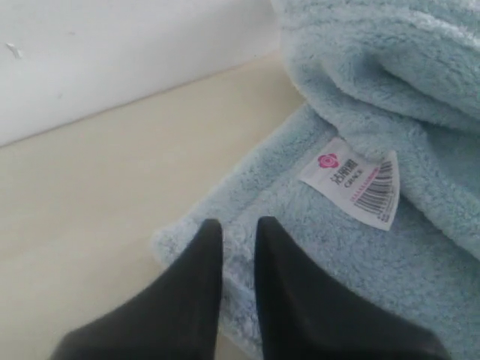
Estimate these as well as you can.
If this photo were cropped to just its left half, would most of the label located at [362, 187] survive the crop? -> no
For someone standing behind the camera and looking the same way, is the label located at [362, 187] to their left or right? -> right
